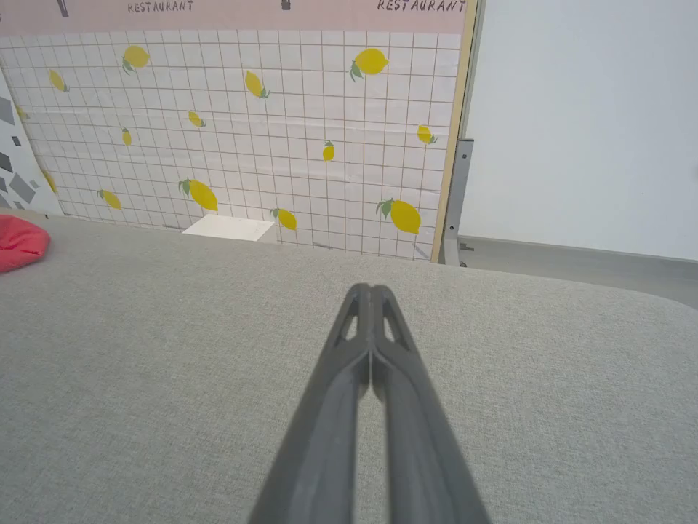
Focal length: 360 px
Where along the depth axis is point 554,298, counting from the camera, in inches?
15.6 in.
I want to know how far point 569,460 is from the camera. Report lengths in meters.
0.234 m.
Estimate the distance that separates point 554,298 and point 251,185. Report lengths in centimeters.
83.4 cm.
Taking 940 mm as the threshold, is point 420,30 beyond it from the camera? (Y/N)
N.
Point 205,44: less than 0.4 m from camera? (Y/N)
N.
